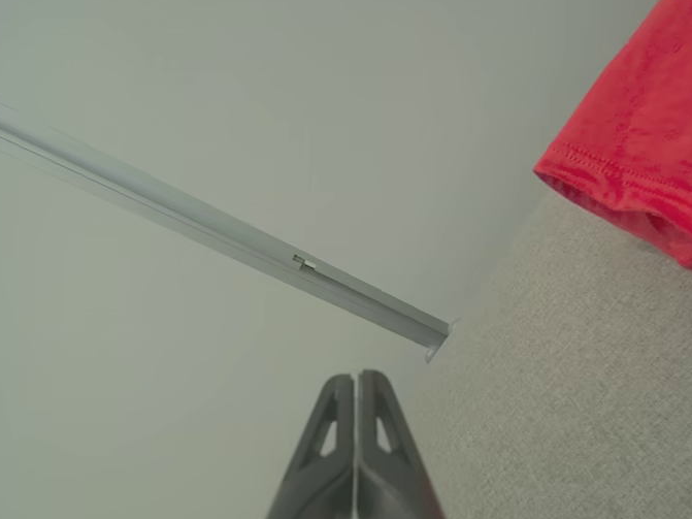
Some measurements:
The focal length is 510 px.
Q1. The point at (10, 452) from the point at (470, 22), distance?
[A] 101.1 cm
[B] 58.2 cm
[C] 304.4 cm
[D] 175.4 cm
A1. A

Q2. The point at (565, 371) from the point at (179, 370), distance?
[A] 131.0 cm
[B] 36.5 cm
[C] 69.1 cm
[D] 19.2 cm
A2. C

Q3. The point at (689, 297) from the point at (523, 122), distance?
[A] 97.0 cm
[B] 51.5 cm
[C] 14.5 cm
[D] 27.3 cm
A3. B

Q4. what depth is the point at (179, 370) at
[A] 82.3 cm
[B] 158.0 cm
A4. A

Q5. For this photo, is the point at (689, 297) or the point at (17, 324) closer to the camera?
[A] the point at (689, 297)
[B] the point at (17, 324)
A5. A

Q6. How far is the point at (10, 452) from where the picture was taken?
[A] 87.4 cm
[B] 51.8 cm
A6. A

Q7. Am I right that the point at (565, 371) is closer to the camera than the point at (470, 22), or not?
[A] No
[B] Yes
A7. B

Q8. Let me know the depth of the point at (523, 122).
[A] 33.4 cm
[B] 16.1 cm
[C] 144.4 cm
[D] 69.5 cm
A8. D

